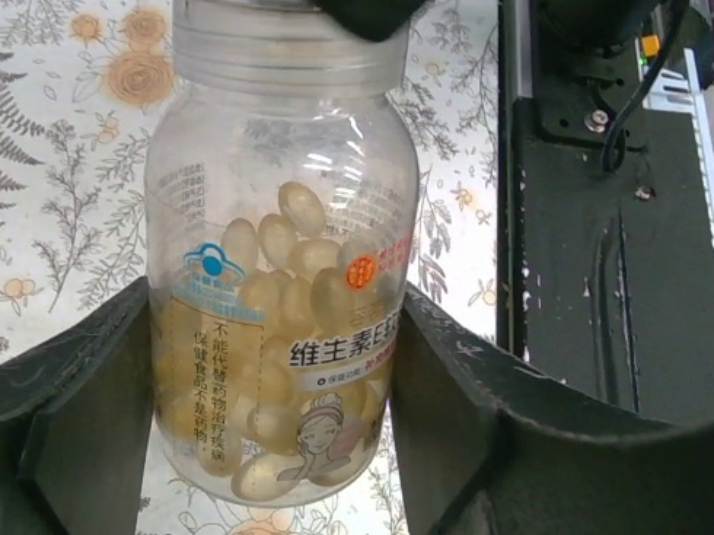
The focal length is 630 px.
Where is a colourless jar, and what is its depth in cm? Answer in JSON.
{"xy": [280, 163], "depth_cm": 9.4}
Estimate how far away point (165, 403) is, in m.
0.122
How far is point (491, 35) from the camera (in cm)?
43.9
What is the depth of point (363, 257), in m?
0.101
